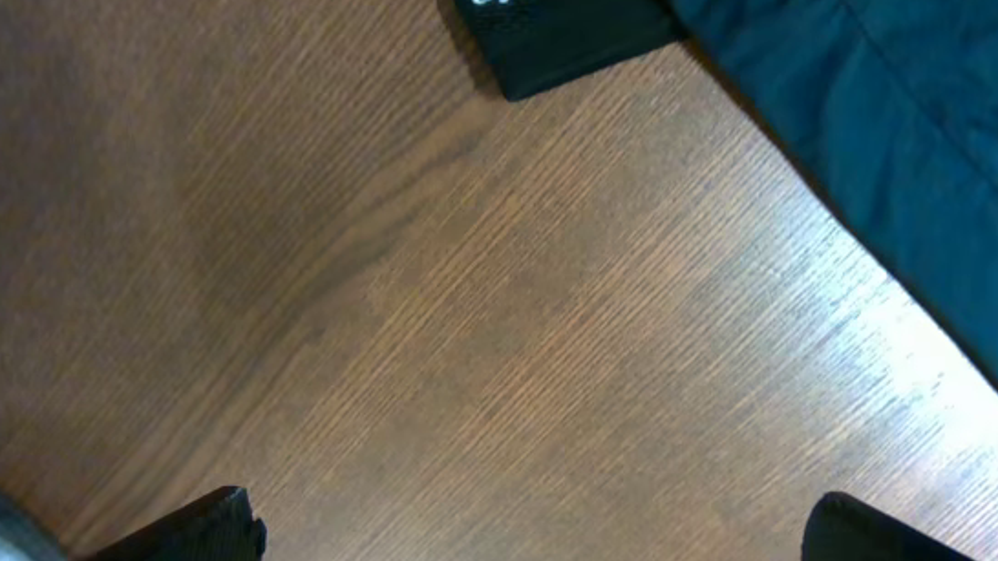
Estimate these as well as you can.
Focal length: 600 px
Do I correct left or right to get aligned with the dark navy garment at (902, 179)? right
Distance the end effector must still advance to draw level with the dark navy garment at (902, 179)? approx. 15 cm
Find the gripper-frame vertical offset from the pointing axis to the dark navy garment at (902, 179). 2 cm up
